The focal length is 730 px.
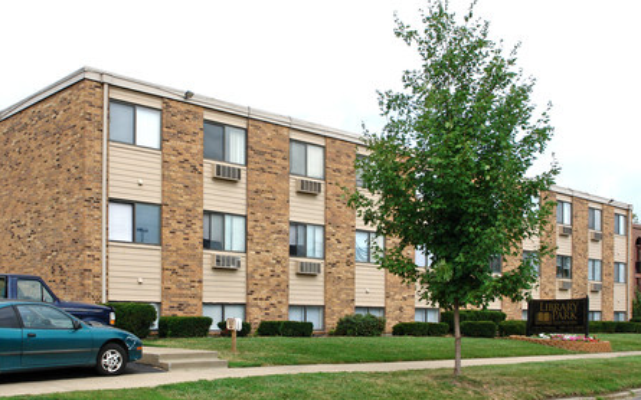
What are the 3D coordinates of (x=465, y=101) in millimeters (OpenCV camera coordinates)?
(2682, -1822, 13744)

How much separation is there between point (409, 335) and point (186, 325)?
10674 mm

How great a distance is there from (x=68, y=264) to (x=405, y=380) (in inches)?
466

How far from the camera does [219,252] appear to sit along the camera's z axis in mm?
24217

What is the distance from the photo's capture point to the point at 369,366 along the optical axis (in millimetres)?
16922

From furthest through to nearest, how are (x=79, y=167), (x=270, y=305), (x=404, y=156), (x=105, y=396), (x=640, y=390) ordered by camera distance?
(x=270, y=305) → (x=79, y=167) → (x=640, y=390) → (x=404, y=156) → (x=105, y=396)

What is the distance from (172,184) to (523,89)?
41.4 feet

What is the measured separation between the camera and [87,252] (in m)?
20.5

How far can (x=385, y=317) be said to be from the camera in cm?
2999

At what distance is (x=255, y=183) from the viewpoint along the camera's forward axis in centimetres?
2555

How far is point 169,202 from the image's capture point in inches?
901

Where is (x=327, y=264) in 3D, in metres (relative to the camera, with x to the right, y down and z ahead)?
(0.27, 2.46, 27.86)

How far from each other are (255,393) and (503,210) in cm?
572

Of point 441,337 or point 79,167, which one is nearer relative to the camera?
point 79,167

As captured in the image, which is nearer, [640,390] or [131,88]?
[640,390]

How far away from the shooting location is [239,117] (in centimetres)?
2518

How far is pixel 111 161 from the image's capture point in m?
21.5

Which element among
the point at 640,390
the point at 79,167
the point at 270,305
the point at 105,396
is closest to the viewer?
the point at 105,396

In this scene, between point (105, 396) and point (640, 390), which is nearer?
point (105, 396)

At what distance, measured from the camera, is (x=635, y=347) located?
2881 centimetres

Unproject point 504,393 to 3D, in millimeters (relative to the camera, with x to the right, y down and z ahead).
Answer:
(3413, 3598, 13640)

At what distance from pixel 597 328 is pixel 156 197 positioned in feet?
95.3

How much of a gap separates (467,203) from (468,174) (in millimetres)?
562
